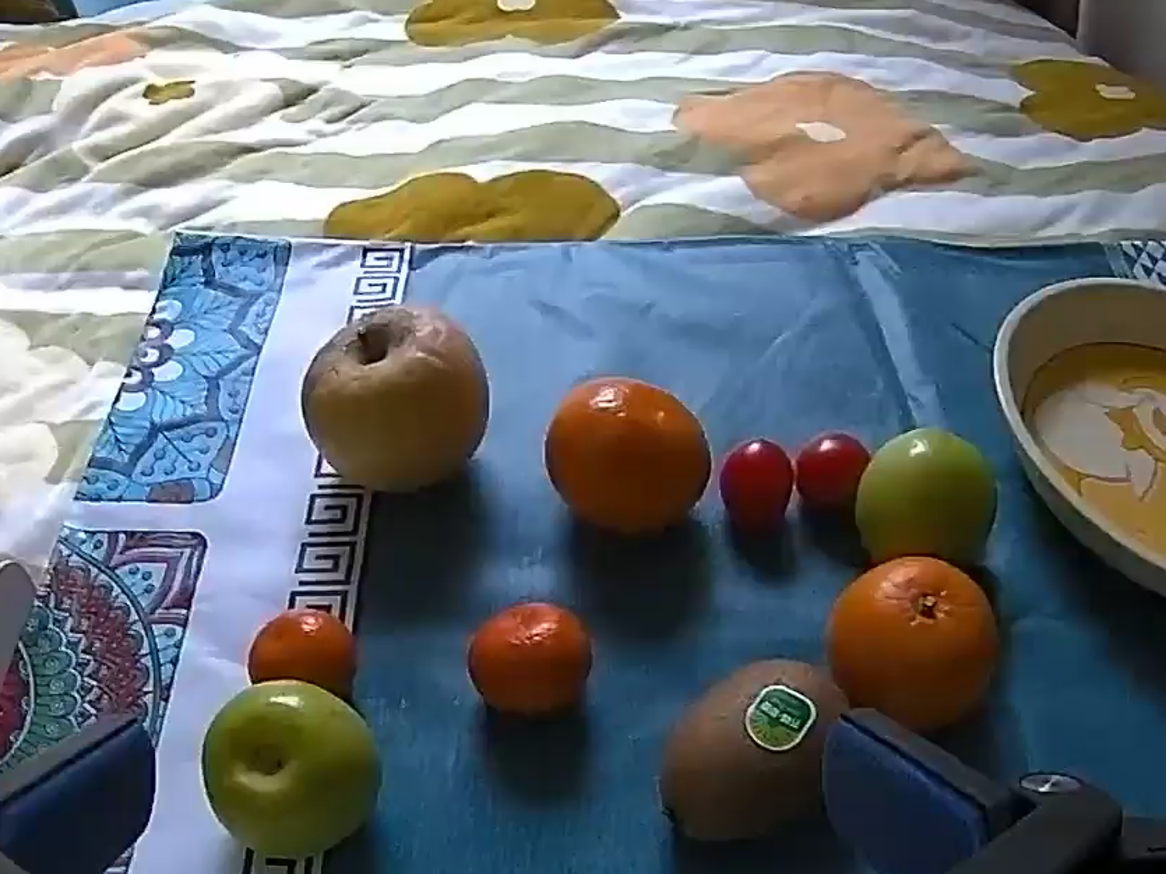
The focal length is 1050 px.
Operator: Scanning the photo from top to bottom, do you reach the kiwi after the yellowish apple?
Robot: yes
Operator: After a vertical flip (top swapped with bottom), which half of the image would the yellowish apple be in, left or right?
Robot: left
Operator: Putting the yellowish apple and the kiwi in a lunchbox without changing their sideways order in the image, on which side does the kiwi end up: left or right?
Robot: right
